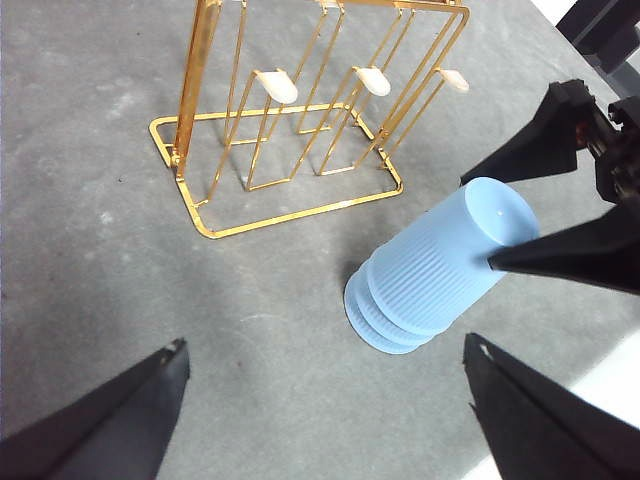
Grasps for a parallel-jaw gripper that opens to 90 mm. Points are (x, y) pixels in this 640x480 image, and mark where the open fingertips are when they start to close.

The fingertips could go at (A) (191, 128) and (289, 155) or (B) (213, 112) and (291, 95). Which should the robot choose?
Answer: B

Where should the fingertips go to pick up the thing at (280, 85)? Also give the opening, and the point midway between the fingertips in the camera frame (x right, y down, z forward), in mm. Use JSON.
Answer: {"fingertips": [[240, 125], [262, 93]], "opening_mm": 38, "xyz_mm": [-50, -88, 303]}

